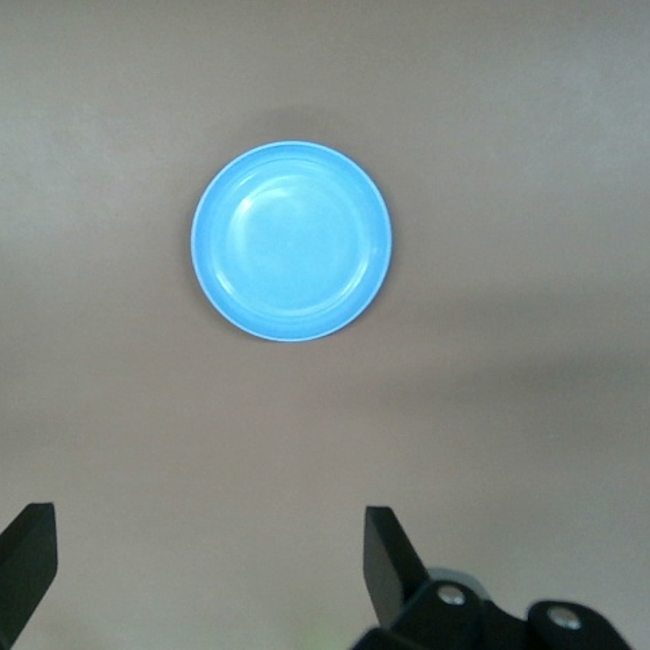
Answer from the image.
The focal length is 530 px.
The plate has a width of 20.0 centimetres.
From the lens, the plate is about 52.9 centimetres away.
